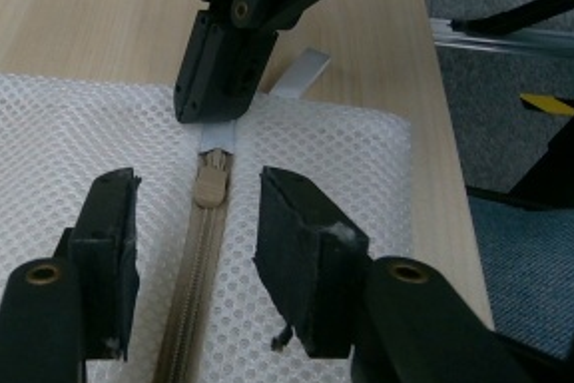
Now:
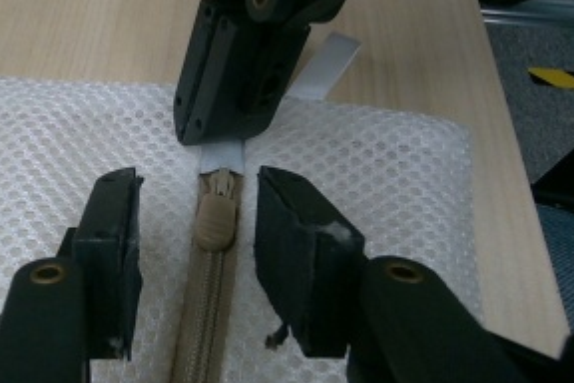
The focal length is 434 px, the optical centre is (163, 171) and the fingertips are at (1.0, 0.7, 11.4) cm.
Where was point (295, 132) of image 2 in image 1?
[275, 121]
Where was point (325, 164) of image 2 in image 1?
[297, 145]
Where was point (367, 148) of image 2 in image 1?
[329, 134]
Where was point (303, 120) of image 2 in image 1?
[281, 112]
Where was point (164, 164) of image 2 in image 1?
[172, 144]
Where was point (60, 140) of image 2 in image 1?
[92, 126]
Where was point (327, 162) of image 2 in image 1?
[298, 144]
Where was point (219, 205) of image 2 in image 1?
[214, 174]
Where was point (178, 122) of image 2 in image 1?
[177, 105]
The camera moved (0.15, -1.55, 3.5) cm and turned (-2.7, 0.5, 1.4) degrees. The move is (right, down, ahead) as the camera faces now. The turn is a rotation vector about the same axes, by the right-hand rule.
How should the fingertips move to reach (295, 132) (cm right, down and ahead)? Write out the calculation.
Match in image 1: (275, 121)
Lens distortion: small
Without the rotation = (275, 121) rotated by (2.7, -0.5, -1.4) degrees = (270, 98)
Disparity in y = 98 − 132 = -34 px
Pixels from centre = 98 − 171 = -73 px
Depth = (focal length × move down − pixels from centre × move ahead) ÷ disparity = (434 × (-1.55) − (-73) × 3.5) ÷ (-34) = (-672.7 − (-255.5)) ÷ (-34) = -417.2 ÷ (-34) = 12.3 cm
Right of the camera = (x − centre x) × depth ÷ focal length = (295 − 163) × 12.3 ÷ 434 = 3.7 cm
Down from the camera = (y − centre y) × depth ÷ focal length = (132 − 171) × 12.3 ÷ 434 = -1.1 cm
From the fingertips = (right, down, depth) − fingertips = (3.7, -1.1, 12.3) − (1.0, 0.7, 11.4) = (2.7, -1.8, 0.9) cm
Would the fingertips close on that exact spot? maybe
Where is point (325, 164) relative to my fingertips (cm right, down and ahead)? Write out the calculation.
Match in image 1: (297, 145)
Lens distortion: small
Without the rotation = (297, 145) rotated by (2.7, -0.5, -1.4) degrees = (292, 121)
Disparity in y = 121 − 164 = -43 px
Pixels from centre = 121 − 171 = -50 px
Depth = (focal length × move down − pixels from centre × move ahead) ÷ disparity = (434 × (-1.55) − (-50) × 3.5) ÷ (-43) = (-672.7 − (-175)) ÷ (-43) = -497.7 ÷ (-43) = 11.6 cm
Right of the camera = (x − centre x) × depth ÷ focal length = (325 − 163) × 11.6 ÷ 434 = 4.3 cm
Down from the camera = (y − centre y) × depth ÷ focal length = (164 − 171) × 11.6 ÷ 434 = -0.2 cm
From the fingertips = (right, down, depth) − fingertips = (4.3, -0.2, 11.6) − (1.0, 0.7, 11.4) = (3.3, -0.9, 0.2) cm
Would the fingertips close on that exact spot? maybe
